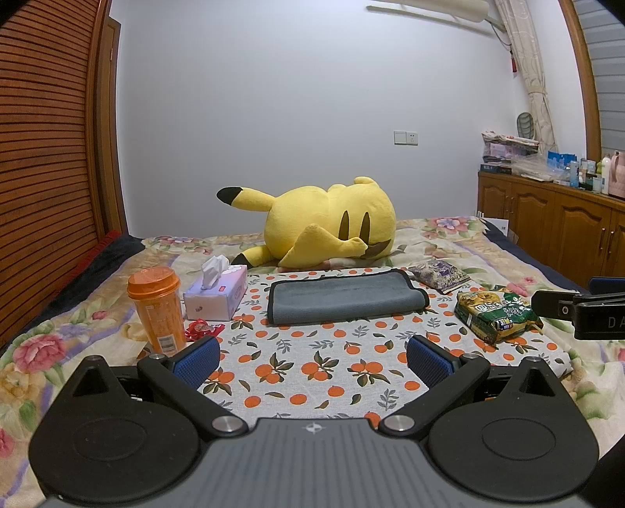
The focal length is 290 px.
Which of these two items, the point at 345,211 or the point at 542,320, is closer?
the point at 542,320

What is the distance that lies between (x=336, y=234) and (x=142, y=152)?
5.435 ft

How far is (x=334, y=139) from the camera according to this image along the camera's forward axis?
1730 mm

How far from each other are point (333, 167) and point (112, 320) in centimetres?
159.9

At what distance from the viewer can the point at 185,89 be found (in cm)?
151.0

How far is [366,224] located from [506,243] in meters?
0.631

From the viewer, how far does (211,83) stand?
1518 millimetres

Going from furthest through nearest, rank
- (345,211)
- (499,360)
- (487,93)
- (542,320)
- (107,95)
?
(487,93), (107,95), (345,211), (542,320), (499,360)

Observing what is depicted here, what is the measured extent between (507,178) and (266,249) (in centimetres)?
161.8

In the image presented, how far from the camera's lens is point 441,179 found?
1857mm

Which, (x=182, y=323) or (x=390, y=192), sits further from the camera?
(x=390, y=192)

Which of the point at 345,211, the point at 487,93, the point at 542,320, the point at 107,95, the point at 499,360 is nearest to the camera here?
the point at 499,360

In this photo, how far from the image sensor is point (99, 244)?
0.782 m

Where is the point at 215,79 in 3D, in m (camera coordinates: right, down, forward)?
(-0.655, -1.248, 1.512)

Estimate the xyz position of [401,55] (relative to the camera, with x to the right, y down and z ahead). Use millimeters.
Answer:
(592, -1484, 1529)

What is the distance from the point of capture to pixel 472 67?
154.0 cm

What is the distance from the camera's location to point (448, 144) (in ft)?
5.799

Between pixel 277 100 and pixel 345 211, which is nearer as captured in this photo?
pixel 345 211

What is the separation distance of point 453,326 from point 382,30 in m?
2.028

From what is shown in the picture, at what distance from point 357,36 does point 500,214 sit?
1553mm

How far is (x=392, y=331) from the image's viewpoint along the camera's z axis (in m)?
0.474

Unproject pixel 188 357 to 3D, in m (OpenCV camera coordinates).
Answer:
(-0.051, 0.035, 0.105)

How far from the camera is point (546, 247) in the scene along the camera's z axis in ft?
4.035
